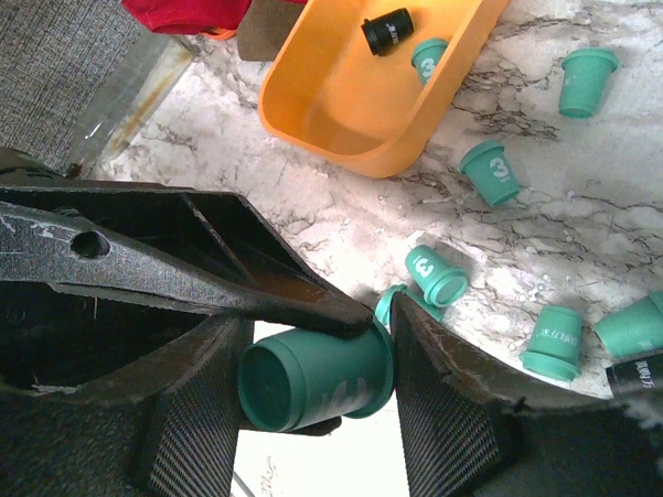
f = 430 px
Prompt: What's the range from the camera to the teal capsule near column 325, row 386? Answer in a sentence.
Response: Its depth is about 11.7 centimetres.

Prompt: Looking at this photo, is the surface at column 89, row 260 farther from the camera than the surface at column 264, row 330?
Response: Nope

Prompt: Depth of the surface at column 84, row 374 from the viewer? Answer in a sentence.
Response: I'd say 13.2 centimetres.

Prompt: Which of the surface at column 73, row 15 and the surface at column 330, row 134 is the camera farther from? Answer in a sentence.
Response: My answer is the surface at column 73, row 15.

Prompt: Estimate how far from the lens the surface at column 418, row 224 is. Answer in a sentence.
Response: The surface at column 418, row 224 sits about 36.6 centimetres away.

